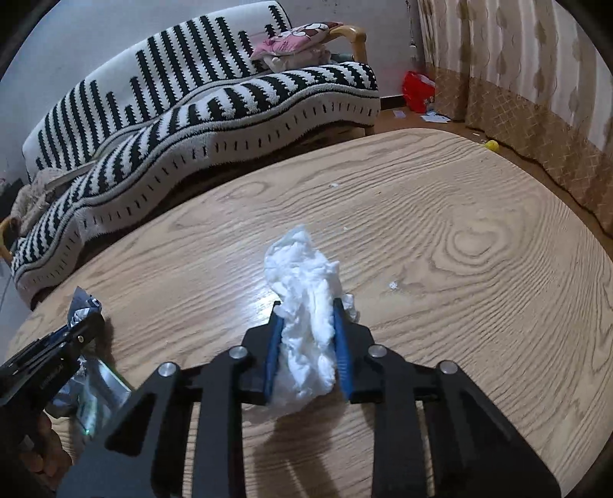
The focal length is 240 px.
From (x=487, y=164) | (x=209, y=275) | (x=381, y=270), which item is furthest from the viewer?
(x=487, y=164)

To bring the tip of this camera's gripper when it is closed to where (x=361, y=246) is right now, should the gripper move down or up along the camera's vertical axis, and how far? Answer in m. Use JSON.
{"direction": "up", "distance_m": 0.041}

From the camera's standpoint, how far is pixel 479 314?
4.68 inches

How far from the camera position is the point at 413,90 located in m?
1.377

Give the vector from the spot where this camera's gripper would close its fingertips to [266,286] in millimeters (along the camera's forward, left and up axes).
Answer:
(33, 30, 12)

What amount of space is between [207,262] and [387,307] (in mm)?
145

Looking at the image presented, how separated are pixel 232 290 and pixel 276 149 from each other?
56.2 cm

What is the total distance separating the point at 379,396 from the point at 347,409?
0.052 m

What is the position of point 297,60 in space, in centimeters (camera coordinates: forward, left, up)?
(67.5, 4.1, 72.9)

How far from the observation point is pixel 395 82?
1.395 meters

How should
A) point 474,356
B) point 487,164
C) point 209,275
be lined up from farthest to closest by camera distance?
point 487,164 > point 209,275 > point 474,356

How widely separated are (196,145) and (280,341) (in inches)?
23.12

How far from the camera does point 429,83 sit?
1.314 meters

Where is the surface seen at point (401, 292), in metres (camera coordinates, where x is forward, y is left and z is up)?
(0.142, -0.060, -0.026)

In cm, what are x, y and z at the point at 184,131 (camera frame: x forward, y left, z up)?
(49.2, 32.1, 31.1)

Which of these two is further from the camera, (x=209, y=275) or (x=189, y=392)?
(x=209, y=275)

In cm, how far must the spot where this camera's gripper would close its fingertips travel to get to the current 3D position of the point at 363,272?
5.0

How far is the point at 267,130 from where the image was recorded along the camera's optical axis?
1.892 ft

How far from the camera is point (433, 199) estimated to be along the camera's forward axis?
19.2 centimetres

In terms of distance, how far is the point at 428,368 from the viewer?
0.071 metres

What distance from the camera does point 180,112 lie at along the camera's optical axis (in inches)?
22.08

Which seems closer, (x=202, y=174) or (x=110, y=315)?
(x=110, y=315)

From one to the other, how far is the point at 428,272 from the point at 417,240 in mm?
30

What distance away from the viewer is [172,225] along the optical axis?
0.758 feet

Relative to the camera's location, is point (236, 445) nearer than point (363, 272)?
Yes

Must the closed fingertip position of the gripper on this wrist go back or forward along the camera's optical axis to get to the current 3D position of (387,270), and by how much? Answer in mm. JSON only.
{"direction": "forward", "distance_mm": 25}

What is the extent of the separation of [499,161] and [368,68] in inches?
25.13
